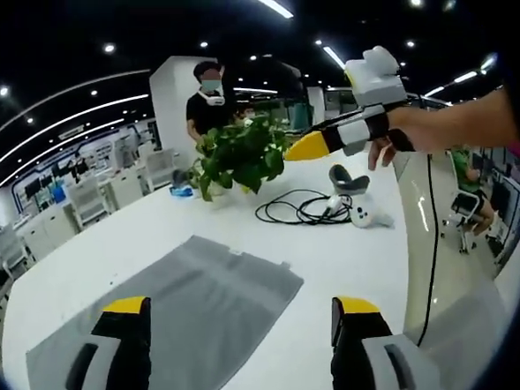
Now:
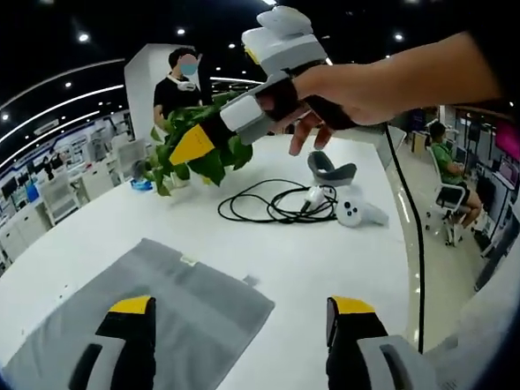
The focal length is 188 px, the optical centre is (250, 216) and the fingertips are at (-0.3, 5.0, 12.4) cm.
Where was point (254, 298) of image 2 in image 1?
[289, 276]
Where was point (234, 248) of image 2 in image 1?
[271, 242]
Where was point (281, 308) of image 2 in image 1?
[309, 284]
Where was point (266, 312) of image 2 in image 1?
[297, 286]
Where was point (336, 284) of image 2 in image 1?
[349, 273]
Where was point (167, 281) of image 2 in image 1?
[218, 266]
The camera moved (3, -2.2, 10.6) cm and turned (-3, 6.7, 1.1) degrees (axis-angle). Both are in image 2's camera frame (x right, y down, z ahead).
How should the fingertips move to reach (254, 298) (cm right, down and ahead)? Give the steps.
In image 1: (289, 276)
Lens distortion: too large to triangulate
Depth by eye ≈ 25.9 cm
Right of the camera ≈ 0.7 cm
Down from the camera ≈ 12.2 cm
Offset = (right, down, depth) - fingertips = (0.7, 12.2, 25.9) - (-0.3, 5.0, 12.4) = (1.0, 7.2, 13.5) cm
Between the fingers? no
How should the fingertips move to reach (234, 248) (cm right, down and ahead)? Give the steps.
In image 1: (271, 242)
Lens distortion: small
With the camera's turn undone = (271, 242) rotated by (3, -6.7, -1.1) degrees = (249, 232)
Parallax in y = 232 - 248 = -16 px
Pixels from centre = 232 - 216 = 16 px
Depth = (focal length * move down - pixels from centre * move ahead) / parallax = (188 * (-2.2) - 16 * 10.6) / (-16) = (-413.6 - 169.6) / (-16) = -583.2 / (-16) = 36.5 cm
Right of the camera ≈ -3.1 cm
Down from the camera ≈ 6.4 cm
Offset = (right, down, depth) - fingertips = (-3.1, 6.4, 36.5) - (-0.3, 5.0, 12.4) = (-2.8, 1.4, 24.1) cm
Between the fingers? no
